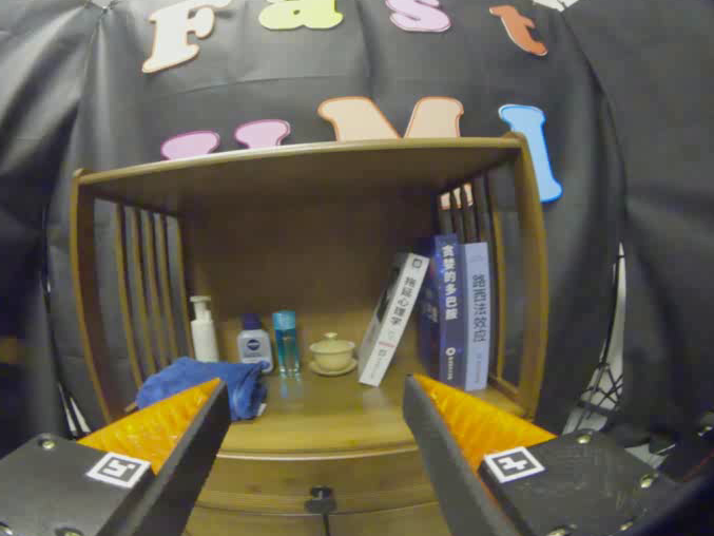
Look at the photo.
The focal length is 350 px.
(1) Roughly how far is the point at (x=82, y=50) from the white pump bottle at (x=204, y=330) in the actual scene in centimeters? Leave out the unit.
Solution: 98.0
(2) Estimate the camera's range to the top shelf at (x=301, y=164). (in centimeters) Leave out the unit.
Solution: 36.8
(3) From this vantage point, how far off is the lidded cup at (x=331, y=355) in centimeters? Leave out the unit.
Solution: 57.7
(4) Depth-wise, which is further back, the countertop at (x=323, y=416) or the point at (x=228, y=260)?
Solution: point at (x=228, y=260)
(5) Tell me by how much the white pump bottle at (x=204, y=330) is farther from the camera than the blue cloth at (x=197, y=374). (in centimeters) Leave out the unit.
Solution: 12.6
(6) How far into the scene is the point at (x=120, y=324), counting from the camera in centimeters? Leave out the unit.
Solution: 63.8
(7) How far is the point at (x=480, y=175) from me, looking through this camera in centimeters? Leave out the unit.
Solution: 49.8
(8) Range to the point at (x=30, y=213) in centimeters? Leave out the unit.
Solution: 50.4
